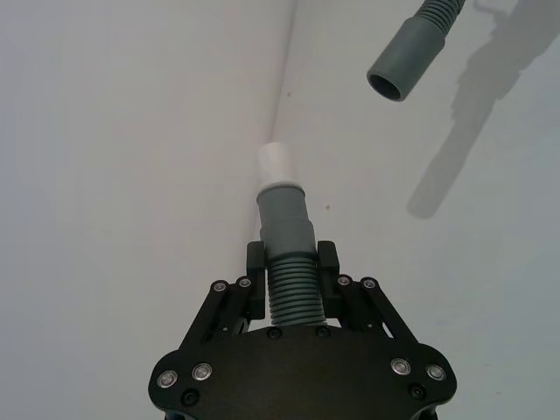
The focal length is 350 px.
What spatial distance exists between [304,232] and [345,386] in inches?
2.79

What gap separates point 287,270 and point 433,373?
0.066 meters

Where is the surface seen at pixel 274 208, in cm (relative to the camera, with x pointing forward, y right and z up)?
(15.1, -0.2, 0.1)

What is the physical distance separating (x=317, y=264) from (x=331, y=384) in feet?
0.206

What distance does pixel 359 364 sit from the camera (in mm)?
91

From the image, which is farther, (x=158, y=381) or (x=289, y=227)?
(x=289, y=227)

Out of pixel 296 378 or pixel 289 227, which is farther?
pixel 289 227

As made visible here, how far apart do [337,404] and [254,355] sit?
0.081 ft

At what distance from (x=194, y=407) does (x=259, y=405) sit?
1.6 cm

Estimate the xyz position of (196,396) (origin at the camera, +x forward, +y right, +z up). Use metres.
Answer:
(0.086, -0.021, -0.047)

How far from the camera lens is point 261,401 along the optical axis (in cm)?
8.3

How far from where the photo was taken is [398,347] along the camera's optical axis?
0.315 feet

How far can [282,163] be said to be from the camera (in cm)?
16.1

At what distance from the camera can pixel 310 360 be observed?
9.1 cm

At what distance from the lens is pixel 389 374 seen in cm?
8.9

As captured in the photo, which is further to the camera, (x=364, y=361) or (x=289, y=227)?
(x=289, y=227)

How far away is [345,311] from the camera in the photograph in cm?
13.0

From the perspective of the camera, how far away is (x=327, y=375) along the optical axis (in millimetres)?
88

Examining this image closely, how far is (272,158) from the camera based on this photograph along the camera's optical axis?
0.162 metres

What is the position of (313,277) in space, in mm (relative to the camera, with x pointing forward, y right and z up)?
(142, 14, -27)
